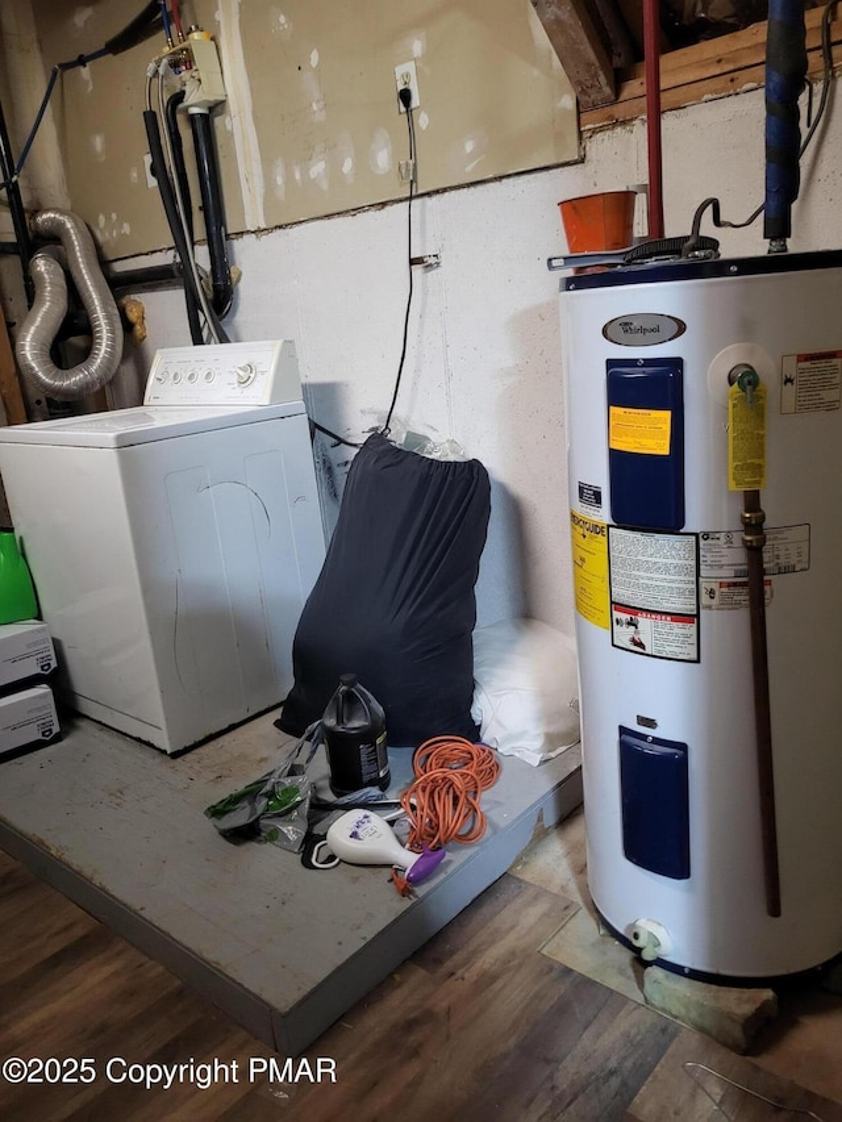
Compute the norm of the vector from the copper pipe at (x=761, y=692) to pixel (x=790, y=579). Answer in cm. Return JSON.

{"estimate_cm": 20}

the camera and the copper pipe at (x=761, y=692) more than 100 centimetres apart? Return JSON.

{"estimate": true}

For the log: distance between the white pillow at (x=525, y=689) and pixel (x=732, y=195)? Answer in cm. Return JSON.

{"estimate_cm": 121}

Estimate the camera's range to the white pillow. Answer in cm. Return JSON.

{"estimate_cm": 270}

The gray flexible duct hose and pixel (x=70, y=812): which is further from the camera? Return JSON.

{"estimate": "gray flexible duct hose"}

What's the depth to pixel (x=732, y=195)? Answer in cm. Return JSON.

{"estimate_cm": 234}

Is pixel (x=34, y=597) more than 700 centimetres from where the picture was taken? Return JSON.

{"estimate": false}

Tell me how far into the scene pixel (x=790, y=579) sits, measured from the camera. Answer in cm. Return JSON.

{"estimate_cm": 187}

